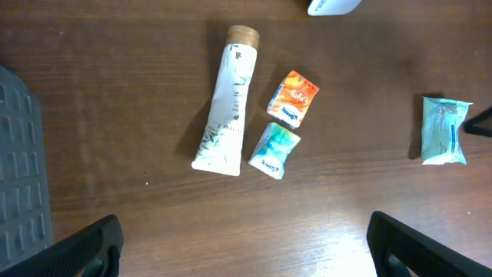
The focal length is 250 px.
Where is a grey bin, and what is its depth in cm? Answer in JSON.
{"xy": [18, 177], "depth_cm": 25.8}
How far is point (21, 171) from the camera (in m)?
0.26
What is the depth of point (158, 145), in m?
0.36
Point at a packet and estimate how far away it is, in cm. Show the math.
Pixel: (444, 131)
Edges: (444, 163), (447, 100)
Span in pixels = sqrt((447 - 444)^2 + (163 - 100)^2) = 63 px
True span ≈ 11.4 cm
Depth = focal length * true span / span in pixels = 250 * 11.4 / 63 = 45.2 cm
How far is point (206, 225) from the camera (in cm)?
37.2
